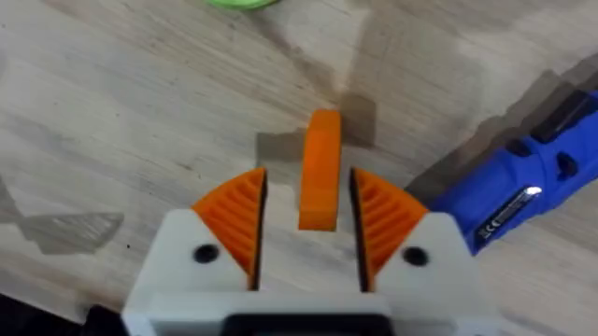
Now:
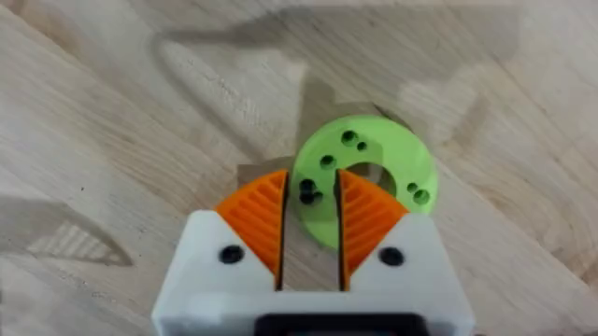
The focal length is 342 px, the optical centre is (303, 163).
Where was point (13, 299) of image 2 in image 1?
[7, 158]
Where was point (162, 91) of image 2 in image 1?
out of view
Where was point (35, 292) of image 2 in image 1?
[18, 148]
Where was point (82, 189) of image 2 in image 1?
[7, 28]
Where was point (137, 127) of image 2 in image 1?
out of view
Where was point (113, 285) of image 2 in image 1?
[72, 124]
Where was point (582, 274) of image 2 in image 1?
out of view
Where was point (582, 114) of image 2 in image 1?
out of view
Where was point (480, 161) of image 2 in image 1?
out of view
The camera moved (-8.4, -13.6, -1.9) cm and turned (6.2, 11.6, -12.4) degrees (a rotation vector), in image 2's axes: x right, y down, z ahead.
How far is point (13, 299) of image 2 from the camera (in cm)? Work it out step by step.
Match in image 1: (7, 158)
Lens distortion: small
Corrected for the turn = (7, 158) rotated by (-6.2, -11.6, 12.4) degrees = (-132, 111)
Shift in y = 111 − 299 = -188 px
Pixels from centre = 111 − 163 = -52 px
Depth = (focal length × move down − pixels from centre × move ahead) / shift = (342 × (-13.6) − (-52) × (-1.9)) / (-188) = (-4651.2 − 98.8) / (-188) = -4750 / (-188) = 25.3 cm
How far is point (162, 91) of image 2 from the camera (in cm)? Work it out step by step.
Match in image 1: out of view, so can't triangulate
Depth ≈ 20.8 cm
